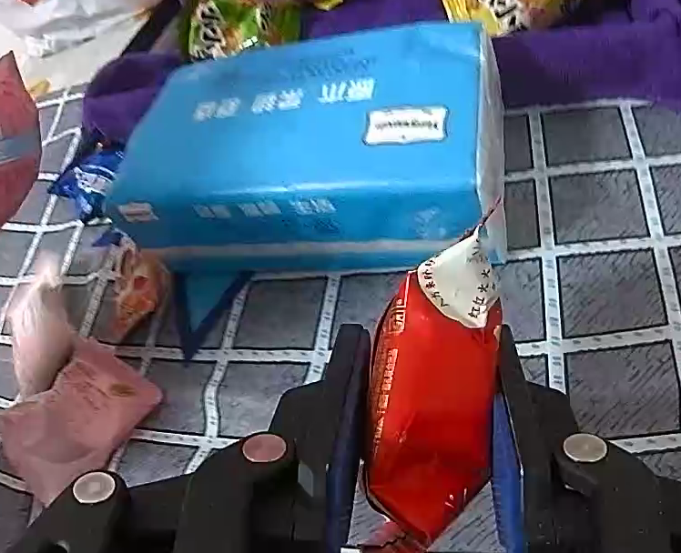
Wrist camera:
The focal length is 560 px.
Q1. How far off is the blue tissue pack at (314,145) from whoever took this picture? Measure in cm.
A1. 18.6

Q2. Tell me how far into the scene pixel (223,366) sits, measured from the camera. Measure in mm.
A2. 222

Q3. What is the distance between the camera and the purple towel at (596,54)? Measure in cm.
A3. 20.2

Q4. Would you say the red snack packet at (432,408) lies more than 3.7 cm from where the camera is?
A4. Yes.

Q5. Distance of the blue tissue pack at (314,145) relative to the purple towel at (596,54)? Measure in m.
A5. 0.125

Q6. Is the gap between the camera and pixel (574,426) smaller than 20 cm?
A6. Yes.

